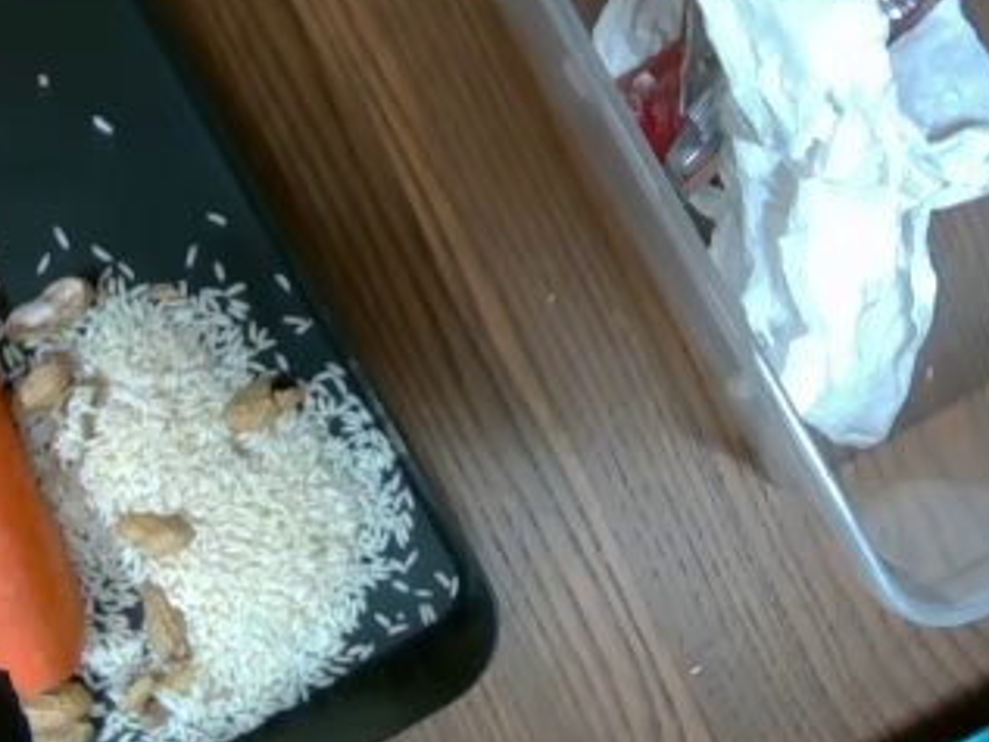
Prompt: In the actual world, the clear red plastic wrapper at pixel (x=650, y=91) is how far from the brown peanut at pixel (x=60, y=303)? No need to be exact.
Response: 0.18 m.

